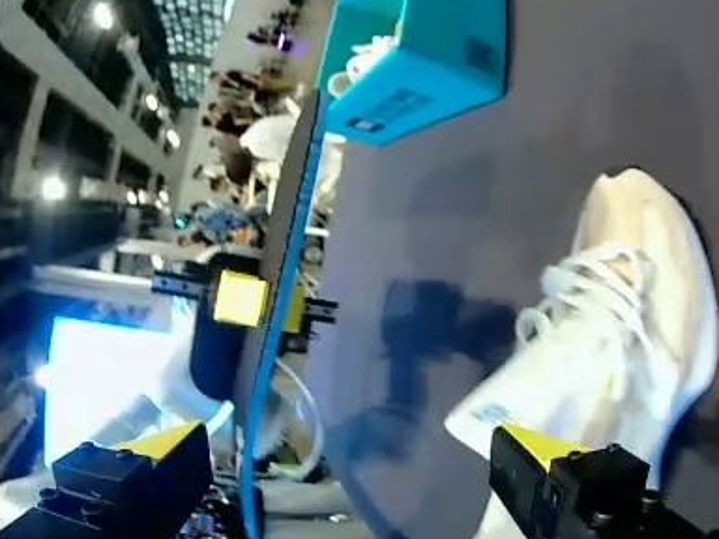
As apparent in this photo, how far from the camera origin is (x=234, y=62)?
598.5 cm

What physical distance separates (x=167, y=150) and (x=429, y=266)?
25.392 feet

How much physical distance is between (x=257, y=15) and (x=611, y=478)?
750.5cm

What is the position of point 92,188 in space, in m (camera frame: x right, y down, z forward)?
(-4.971, -1.583, 6.049)

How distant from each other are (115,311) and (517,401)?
667.6 centimetres

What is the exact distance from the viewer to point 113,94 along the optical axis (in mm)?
6034

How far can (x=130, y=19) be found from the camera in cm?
556.8

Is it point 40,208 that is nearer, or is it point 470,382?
point 470,382

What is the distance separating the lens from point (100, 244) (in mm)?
6027

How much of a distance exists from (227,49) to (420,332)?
7.029m

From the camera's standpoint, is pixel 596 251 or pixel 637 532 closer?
pixel 637 532

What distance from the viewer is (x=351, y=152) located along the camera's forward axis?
0.884 meters

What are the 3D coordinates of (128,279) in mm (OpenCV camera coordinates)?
(-3686, 133, 5525)

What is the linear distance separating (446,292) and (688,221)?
1.033 feet

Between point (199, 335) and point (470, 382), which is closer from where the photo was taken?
point (199, 335)

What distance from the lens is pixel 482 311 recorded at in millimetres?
406

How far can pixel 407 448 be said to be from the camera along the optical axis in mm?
492

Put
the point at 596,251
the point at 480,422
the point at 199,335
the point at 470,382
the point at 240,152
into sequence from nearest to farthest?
the point at 480,422, the point at 596,251, the point at 199,335, the point at 470,382, the point at 240,152

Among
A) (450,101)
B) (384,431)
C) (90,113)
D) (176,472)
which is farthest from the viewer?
(90,113)

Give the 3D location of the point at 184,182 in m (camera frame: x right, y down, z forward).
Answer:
(-3.190, -1.620, 6.600)

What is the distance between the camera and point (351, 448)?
2.181 feet

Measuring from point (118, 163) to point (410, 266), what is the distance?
774.7cm

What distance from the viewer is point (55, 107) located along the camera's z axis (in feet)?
14.564
